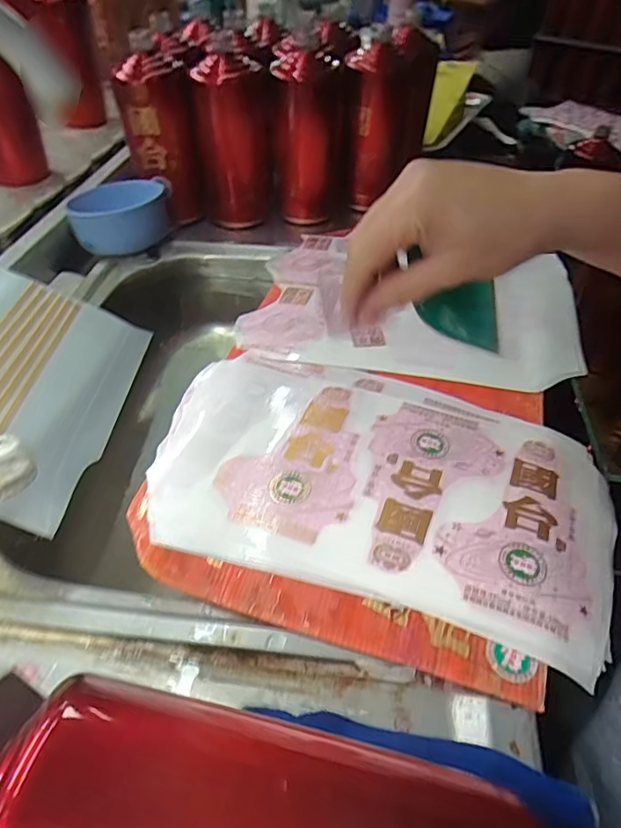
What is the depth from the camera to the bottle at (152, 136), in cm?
59.8
